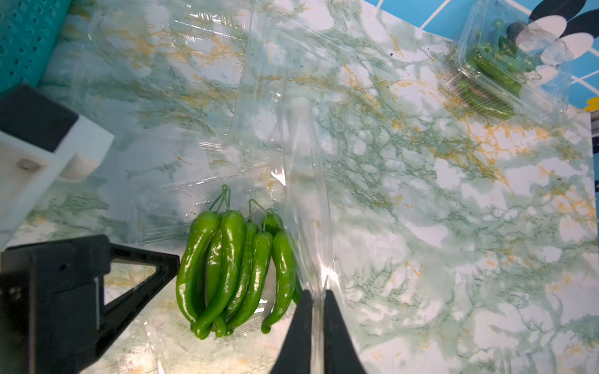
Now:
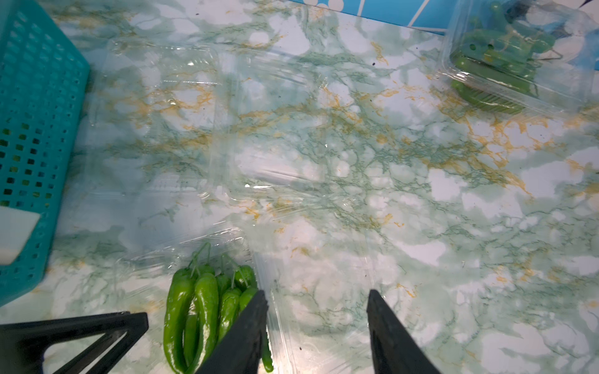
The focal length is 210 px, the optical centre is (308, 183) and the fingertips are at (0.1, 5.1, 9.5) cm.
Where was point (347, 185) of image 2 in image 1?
[363, 163]
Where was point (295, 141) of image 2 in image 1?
[315, 113]
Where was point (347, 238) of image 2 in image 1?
[361, 215]
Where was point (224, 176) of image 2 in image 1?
[237, 136]
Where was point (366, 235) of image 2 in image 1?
[379, 214]
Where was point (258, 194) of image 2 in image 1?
[273, 161]
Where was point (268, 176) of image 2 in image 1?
[285, 144]
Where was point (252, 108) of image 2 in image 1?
[273, 72]
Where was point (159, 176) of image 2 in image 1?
[159, 126]
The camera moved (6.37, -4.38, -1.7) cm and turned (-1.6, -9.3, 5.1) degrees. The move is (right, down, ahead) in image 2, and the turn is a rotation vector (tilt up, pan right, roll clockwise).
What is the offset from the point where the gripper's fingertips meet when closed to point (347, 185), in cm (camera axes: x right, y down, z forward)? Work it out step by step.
Match in image 1: (363, 163)
Lens distortion: small
Corrected for the turn = (363, 163) rotated by (1.6, 9.3, -5.1) degrees = (399, 149)
Shift in x = 399 - 347 = 52 px
Pixels from centre = 399 - 308 = 91 px
Depth = (focal length * move right - pixels from centre * move ahead) / shift = (210 * 6.37 - 91 * (-1.7)) / 52 = (1337.7 - (-154.7)) / 52 = 1492.4 / 52 = 28.7 cm
Right of the camera = (x - centre x) * depth / focal length = (347 - 308) * 28.7 / 210 = 5.3 cm
Down from the camera = (y - centre y) * depth / focal length = (185 - 183) * 28.7 / 210 = 0.3 cm
Offset = (right, down, depth) - fingertips = (5.3, 0.3, 28.7) - (0.1, 5.1, 9.5) = (5.2, -4.8, 19.2) cm
Is that point where the fingertips would close? no
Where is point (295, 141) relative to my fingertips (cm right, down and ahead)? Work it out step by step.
Match in image 1: (315, 113)
Lens distortion: small
Corrected for the turn = (315, 113) rotated by (1.6, 9.3, -5.1) degrees = (343, 103)
Shift in x = 343 - 295 = 48 px
Pixels from centre = 343 - 308 = 35 px
Depth = (focal length * move right - pixels from centre * move ahead) / shift = (210 * 6.37 - 35 * (-1.7)) / 48 = (1337.7 - (-59.5)) / 48 = 1397.2 / 48 = 29.1 cm
Right of the camera ~ -1.8 cm
Down from the camera ~ -5.4 cm
Offset = (right, down, depth) - fingertips = (-1.8, -5.4, 29.1) - (0.1, 5.1, 9.5) = (-1.9, -10.5, 19.6) cm
Is that point where the fingertips would close? no
